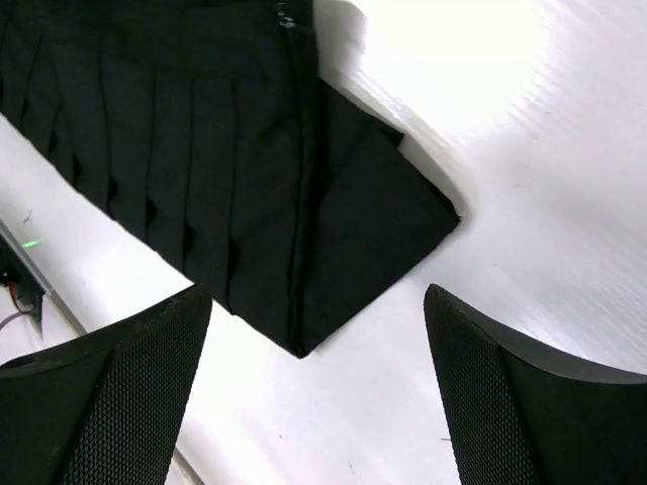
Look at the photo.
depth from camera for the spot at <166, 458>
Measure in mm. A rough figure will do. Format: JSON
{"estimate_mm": 108}
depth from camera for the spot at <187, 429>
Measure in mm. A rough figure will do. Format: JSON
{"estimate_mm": 447}
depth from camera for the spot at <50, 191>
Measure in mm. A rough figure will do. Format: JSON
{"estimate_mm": 444}
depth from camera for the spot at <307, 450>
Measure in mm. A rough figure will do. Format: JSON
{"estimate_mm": 332}
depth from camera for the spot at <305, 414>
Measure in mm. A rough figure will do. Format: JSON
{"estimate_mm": 319}
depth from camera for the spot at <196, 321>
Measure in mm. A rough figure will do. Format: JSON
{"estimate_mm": 132}
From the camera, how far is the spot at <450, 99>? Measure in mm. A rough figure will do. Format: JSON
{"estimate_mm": 185}
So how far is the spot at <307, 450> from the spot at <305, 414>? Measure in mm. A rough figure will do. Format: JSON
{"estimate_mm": 39}
